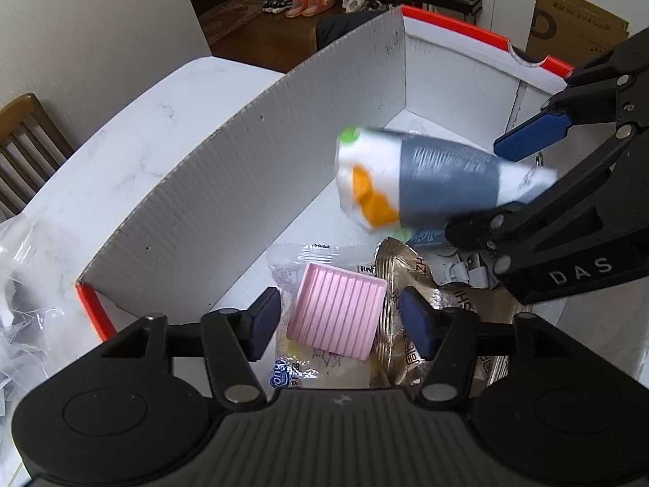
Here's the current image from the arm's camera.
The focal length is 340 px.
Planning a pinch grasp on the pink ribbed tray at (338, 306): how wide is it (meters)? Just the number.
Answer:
0.04
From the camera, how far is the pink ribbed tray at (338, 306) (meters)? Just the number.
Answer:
0.17
